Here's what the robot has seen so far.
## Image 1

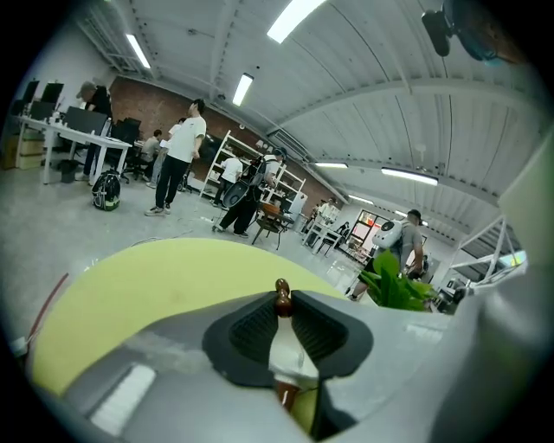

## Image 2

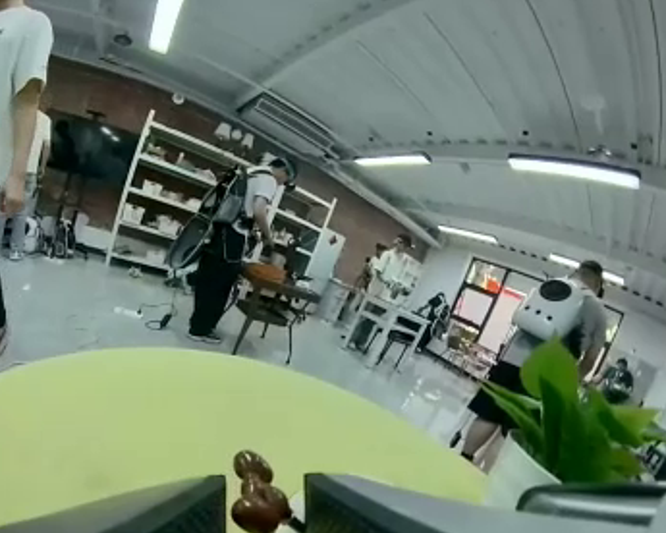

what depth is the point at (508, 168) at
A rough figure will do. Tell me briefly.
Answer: 316 cm, roughly.
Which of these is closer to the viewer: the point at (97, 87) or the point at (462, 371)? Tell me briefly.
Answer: The point at (97, 87) is nearer.
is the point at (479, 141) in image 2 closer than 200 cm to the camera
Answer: no
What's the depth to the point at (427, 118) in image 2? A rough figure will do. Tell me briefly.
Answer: Close to 303 cm.
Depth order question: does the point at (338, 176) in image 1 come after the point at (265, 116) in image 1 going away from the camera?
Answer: yes
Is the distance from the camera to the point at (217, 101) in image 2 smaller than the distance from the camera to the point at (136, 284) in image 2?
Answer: no
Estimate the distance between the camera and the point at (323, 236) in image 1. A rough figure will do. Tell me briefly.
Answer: About 309 cm.
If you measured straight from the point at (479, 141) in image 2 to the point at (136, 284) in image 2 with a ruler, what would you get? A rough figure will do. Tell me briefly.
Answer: Best guess: 379 cm.
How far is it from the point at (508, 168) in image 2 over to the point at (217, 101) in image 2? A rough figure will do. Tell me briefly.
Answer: My estimate is 361 cm.
